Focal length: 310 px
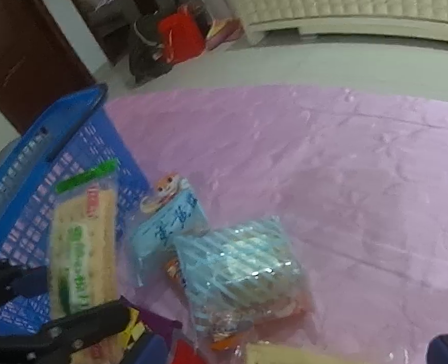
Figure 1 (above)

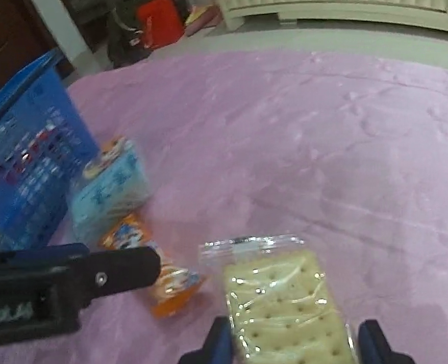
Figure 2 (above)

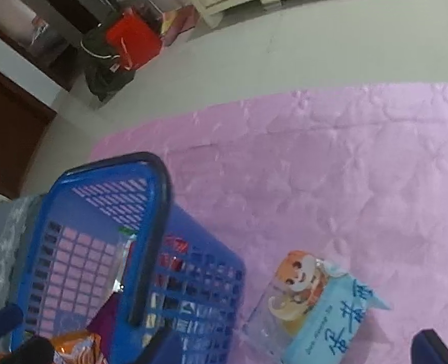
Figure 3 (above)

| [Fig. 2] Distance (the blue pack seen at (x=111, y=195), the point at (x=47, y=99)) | 114 mm |
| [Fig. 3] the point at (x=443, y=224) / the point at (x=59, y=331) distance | 335 mm |
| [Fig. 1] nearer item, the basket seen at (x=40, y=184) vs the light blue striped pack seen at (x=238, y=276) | the light blue striped pack |
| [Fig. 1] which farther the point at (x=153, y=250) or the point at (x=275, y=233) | the point at (x=153, y=250) |
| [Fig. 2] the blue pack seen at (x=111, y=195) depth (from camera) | 200 mm |
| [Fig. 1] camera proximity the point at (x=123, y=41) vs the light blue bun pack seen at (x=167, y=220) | the light blue bun pack seen at (x=167, y=220) |
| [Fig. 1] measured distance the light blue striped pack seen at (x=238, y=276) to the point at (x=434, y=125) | 238 mm |
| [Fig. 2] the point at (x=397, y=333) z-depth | 111 mm |
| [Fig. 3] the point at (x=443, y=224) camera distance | 166 mm |
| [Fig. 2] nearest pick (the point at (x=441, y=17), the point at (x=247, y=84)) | the point at (x=247, y=84) |
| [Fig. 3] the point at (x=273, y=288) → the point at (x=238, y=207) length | 98 mm |
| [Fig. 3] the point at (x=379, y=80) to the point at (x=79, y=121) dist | 1805 mm |
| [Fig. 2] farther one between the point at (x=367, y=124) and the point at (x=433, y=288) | the point at (x=367, y=124) |
